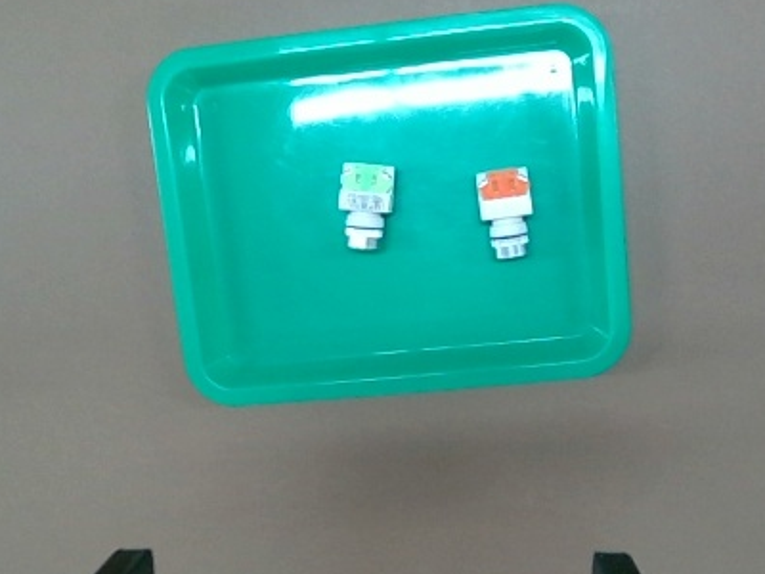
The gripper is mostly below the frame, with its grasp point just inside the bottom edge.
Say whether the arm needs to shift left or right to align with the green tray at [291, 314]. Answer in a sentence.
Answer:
From the hand's current position, the green tray at [291, 314] is to the left.
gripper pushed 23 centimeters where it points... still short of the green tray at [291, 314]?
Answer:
yes
